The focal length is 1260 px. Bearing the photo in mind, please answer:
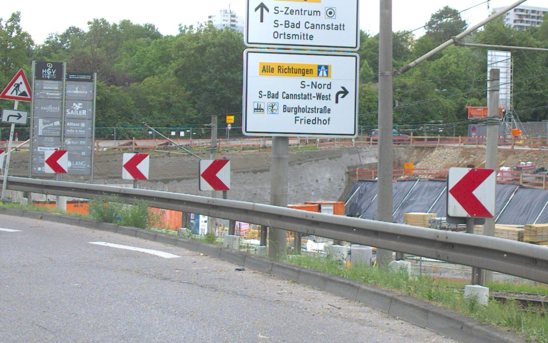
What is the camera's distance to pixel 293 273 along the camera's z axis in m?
15.2

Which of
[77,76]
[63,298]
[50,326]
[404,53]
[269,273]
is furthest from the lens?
[77,76]

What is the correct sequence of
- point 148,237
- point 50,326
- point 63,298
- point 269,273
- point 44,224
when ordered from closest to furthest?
point 50,326 < point 63,298 < point 269,273 < point 148,237 < point 44,224

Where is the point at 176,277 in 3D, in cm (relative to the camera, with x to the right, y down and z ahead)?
(-121, 130, 1558)

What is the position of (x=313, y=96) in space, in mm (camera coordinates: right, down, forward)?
(588, -1106, 18587)

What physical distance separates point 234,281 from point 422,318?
408 cm

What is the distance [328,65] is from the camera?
18638 mm

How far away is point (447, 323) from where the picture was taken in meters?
10.6

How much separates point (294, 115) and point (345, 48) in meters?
1.27

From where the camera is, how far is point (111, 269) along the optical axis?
54.6ft

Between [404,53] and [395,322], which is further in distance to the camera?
[404,53]

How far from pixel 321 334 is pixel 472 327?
51.6 inches

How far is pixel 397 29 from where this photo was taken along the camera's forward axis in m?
18.7

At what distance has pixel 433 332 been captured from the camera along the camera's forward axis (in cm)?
1074

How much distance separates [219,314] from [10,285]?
374cm

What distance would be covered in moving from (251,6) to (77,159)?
10.00 meters

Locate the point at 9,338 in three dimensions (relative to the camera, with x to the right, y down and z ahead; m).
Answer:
(-2.20, 1.38, 10.46)

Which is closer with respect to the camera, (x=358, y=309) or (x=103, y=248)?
(x=358, y=309)

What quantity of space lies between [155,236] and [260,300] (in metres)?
7.86

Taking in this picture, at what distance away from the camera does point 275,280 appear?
49.9 ft

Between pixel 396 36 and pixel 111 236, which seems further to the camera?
pixel 111 236

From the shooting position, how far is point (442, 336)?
10.5m

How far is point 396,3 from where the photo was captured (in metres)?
18.7
